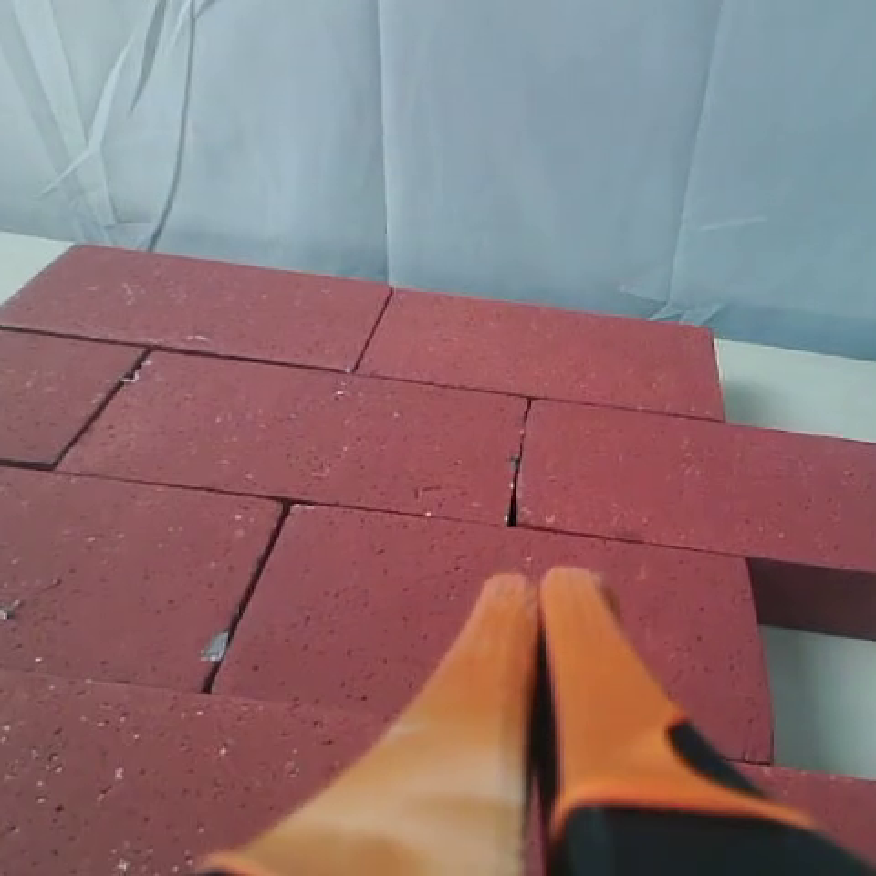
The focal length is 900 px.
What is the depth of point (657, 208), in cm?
72.8
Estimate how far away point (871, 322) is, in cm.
75.6
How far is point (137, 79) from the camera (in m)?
0.731
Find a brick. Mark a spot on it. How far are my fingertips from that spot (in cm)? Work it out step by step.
Where the fingertips would meet: pixel (544, 638), depth ≈ 12.0 cm
Brick: pixel (103, 292), depth ≈ 61.8 cm
Ahead = object depth - fingertip depth = 61.8 - 12.0 = 49.8 cm
Right of the fingertips ≈ -30.3 cm
Down from the fingertips ≈ -10.5 cm
Straight-line distance = sqrt(ahead^2 + right^2 + down^2) = sqrt(49.8^2 + (-30.3)^2 + (-10.5)^2) = 59.2 cm
